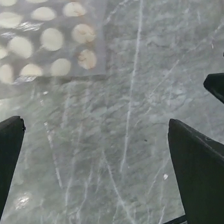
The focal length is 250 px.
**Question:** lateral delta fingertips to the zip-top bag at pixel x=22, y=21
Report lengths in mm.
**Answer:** Left 102 millimeters.

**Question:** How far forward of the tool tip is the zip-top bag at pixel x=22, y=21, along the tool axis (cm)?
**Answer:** 19.2 centimeters.

